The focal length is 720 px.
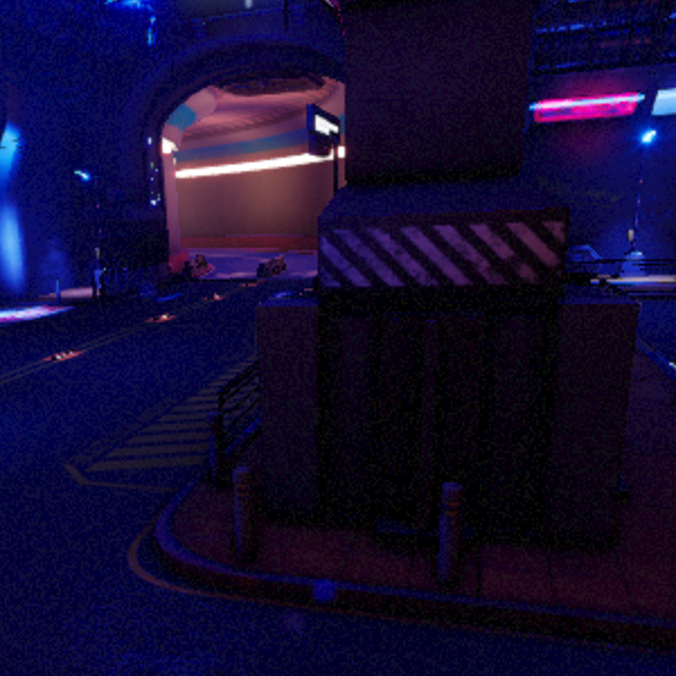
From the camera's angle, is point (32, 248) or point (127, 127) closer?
point (32, 248)

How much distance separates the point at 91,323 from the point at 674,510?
74.4 ft

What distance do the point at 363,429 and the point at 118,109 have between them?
3466 centimetres

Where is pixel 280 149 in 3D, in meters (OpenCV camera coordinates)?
(-5.98, -17.23, 69.91)

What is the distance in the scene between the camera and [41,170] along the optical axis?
3623 cm

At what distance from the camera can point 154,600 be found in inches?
286

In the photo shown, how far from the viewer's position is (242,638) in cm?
663

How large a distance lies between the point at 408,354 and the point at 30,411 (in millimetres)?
9824

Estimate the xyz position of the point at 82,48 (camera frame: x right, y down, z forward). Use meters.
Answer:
(-11.49, -12.65, 32.03)

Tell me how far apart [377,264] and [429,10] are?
2.78 m

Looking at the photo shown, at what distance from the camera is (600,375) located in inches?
319

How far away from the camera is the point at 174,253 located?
47770mm

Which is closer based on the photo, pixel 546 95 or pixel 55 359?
pixel 55 359

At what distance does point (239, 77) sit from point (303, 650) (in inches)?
1591

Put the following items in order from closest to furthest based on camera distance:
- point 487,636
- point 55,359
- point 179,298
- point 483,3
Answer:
point 487,636, point 483,3, point 55,359, point 179,298

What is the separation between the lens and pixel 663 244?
36550 mm

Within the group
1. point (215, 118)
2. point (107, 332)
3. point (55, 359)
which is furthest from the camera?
point (215, 118)

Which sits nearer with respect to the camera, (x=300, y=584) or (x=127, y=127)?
(x=300, y=584)

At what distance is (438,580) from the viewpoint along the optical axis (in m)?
7.44

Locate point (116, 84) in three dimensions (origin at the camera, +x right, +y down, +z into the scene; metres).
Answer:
(-11.93, -13.18, 38.27)

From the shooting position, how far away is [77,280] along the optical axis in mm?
39635

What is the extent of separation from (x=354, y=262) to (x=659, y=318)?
1920 cm

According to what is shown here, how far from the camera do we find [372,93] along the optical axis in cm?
888
